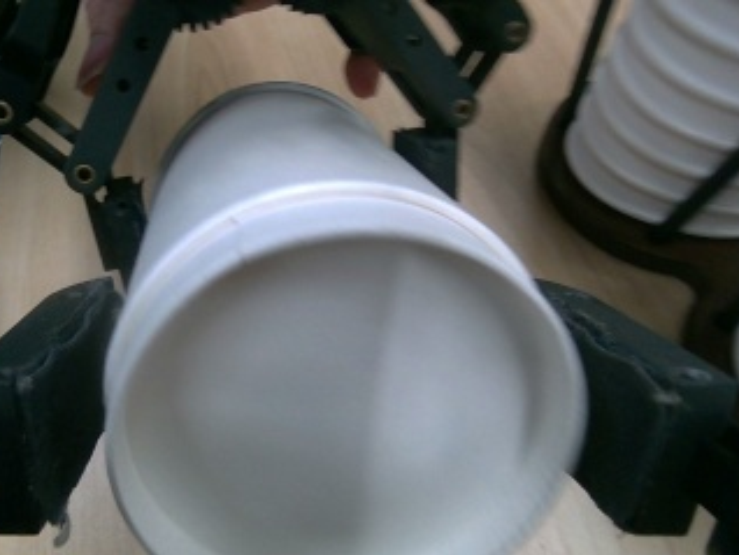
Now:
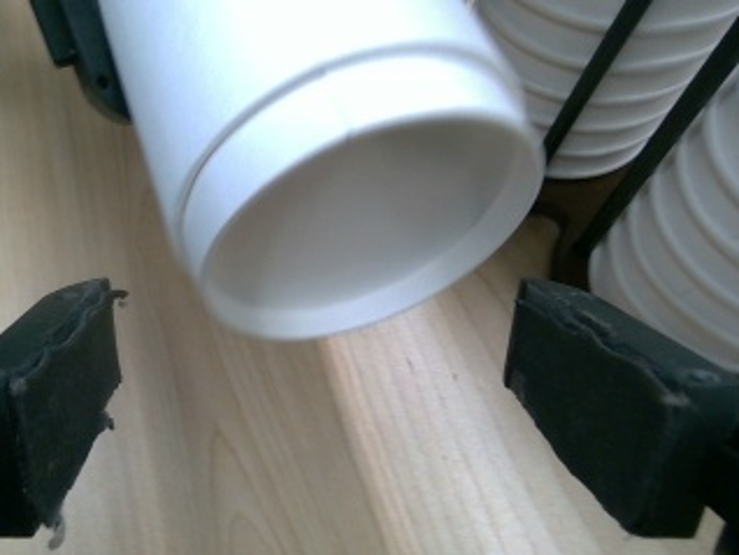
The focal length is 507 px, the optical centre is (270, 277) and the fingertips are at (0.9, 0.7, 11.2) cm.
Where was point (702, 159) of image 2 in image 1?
out of view
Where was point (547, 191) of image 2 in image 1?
[686, 249]
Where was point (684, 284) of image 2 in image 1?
out of view
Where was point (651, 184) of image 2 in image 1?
out of view
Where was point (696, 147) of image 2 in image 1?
out of view
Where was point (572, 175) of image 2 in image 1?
[718, 233]
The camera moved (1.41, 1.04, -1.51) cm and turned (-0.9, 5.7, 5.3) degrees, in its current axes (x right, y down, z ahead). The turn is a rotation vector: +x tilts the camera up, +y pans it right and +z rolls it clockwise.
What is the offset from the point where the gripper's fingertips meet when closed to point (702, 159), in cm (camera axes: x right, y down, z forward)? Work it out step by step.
Same point in image 1: out of view, so can't triangulate
Depth by eye ≈ 13.6 cm
Right of the camera = (x − centre x) × depth ÷ focal length = (702 − 270) × 13.6 ÷ 507 = 11.6 cm
Down from the camera = (y − centre y) × depth ÷ focal length = (159 − 277) × 13.6 ÷ 507 = -3.2 cm
From the fingertips = (right, down, depth) − fingertips = (11.6, -3.2, 13.6) − (0.9, 0.7, 11.2) = (10.7, -3.9, 2.4) cm
Would closing now pinch that exact spot? no
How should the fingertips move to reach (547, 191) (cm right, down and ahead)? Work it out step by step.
Same point in image 1: (686, 249)
Lens distortion: small
With the camera's turn undone = (686, 249) rotated by (0.9, -5.7, -5.3) degrees = (604, 210)
Parallax in x = 604 − 547 = 57 px
Pixels from centre = 604 − 270 = 334 px
Depth = (focal length × move right − pixels from centre × move ahead) ÷ parallax = (507 × 1.41 − 334 × (-1.51)) ÷ 57 = (714.87 − (-504.34)) ÷ 57 = 1219.21 ÷ 57 = 21.4 cm
Right of the camera = (x − centre x) × depth ÷ focal length = (547 − 270) × 21.4 ÷ 507 = 11.7 cm
Down from the camera = (y − centre y) × depth ÷ focal length = (191 − 277) × 21.4 ÷ 507 = -3.6 cm
From the fingertips = (right, down, depth) − fingertips = (11.7, -3.6, 21.4) − (0.9, 0.7, 11.2) = (10.8, -4.3, 10.2) cm
Would closing now pinch that exact spot? no
